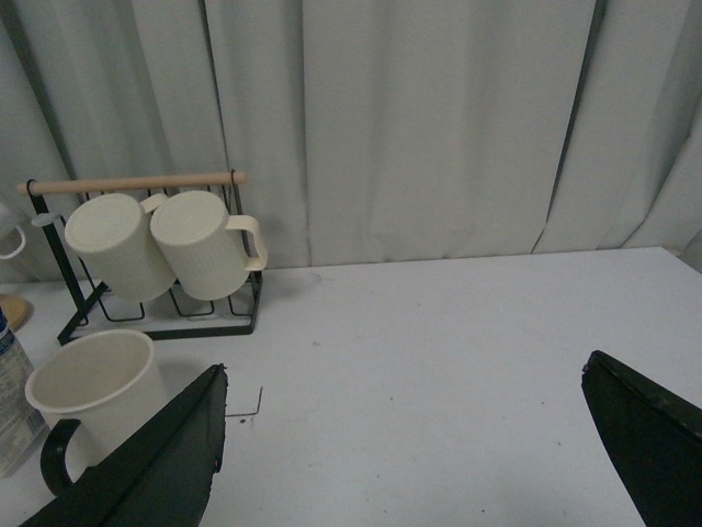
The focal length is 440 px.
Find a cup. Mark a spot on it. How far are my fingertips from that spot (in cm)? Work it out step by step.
Where the fingertips would meet: at (385, 367), depth ~ 10.0 cm
Cup: at (195, 233), depth ~ 42.1 cm
Ahead = object depth - fingertip depth = 42.1 - 10.0 = 32.1 cm
Right of the fingertips ~ -15.8 cm
Down from the fingertips ~ -5.7 cm
Distance = sqrt(ahead**2 + right**2 + down**2) = sqrt(32.1**2 + (-15.8)**2 + (-5.7)**2) = 36.2 cm
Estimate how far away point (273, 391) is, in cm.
44.2
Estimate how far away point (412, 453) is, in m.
0.376
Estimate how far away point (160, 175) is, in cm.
53.8
